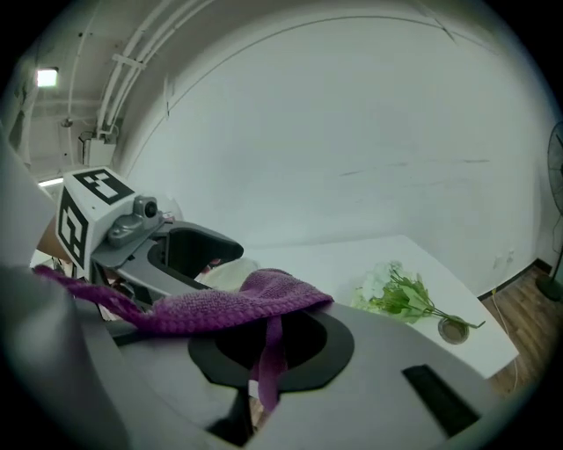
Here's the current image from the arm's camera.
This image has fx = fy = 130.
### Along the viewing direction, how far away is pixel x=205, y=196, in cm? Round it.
85 cm.

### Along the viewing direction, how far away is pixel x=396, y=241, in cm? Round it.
47 cm.

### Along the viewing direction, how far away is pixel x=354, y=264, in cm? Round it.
41 cm.

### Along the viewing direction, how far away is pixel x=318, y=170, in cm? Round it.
59 cm.

